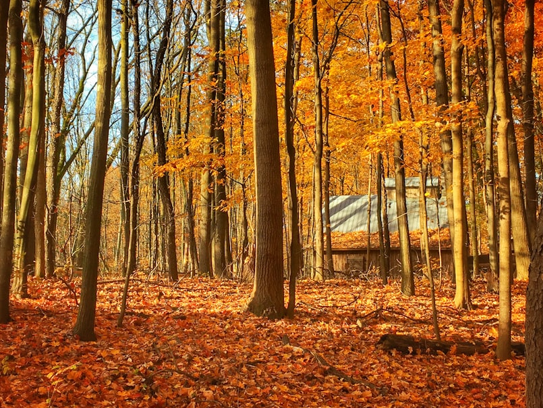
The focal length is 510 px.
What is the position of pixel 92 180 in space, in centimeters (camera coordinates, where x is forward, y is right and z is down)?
(661, -233, -31)

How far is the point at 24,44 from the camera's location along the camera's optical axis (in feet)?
36.9

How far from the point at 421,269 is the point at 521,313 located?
7.89 metres

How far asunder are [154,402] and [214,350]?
72.1 inches

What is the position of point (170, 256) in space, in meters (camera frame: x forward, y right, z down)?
(13.35, -2.63, 1.36)

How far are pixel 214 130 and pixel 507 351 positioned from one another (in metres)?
10.9

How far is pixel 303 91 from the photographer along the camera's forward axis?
58.0 feet

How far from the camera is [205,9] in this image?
16.6 meters

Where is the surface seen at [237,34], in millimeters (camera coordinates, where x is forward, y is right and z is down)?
(19211, -1313, -6477)

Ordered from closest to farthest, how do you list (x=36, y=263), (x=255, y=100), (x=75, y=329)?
(x=75, y=329)
(x=255, y=100)
(x=36, y=263)

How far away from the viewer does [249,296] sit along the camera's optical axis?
10.4 meters

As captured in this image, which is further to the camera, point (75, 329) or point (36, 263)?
point (36, 263)

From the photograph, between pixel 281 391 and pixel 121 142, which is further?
pixel 121 142

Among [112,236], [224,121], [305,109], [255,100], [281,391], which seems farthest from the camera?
[112,236]

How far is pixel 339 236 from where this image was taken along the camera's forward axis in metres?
23.4

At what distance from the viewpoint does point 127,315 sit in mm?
8860

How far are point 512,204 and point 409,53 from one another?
20.2 ft

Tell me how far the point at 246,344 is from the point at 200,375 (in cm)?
142

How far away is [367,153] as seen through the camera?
11613 millimetres

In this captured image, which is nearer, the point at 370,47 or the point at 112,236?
the point at 370,47

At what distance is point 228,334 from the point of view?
310 inches

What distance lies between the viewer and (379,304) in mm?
10772

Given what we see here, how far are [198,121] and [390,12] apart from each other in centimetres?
1132
